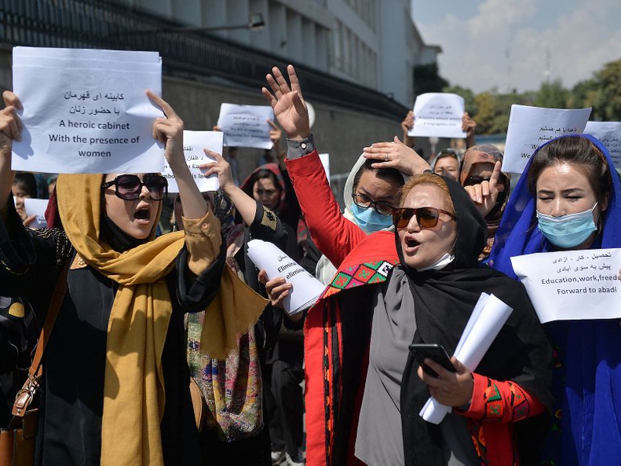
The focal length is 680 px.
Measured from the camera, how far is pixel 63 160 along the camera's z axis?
7.59ft

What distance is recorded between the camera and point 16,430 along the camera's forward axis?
2.51 m

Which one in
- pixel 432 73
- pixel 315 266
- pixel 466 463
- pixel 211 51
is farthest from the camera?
pixel 432 73

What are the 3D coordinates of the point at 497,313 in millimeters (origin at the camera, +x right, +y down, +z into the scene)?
(565, 242, 2039)

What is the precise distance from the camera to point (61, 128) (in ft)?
7.57

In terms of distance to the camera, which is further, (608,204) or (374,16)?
(374,16)

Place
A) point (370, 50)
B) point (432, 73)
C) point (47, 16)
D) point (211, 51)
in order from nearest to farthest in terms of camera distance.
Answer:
point (47, 16) → point (211, 51) → point (370, 50) → point (432, 73)

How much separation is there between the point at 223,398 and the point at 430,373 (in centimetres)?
131

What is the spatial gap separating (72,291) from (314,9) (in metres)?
31.7

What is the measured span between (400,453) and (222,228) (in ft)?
6.83

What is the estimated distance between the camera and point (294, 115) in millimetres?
2958

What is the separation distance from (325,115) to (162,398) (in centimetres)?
2160

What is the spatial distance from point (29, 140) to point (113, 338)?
29.5 inches

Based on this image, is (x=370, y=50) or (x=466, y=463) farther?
(x=370, y=50)

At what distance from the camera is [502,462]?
225 centimetres

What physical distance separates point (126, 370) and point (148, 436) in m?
0.25

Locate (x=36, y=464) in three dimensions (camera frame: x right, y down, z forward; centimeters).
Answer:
(-99, 84, 248)

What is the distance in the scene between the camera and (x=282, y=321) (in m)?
3.46

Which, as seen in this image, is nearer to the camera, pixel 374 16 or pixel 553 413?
pixel 553 413

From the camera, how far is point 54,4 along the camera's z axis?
10.0 meters

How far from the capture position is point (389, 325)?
2443mm

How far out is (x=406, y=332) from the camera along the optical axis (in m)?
2.37

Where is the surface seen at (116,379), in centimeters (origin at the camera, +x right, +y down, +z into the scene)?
(-70, 52, 246)
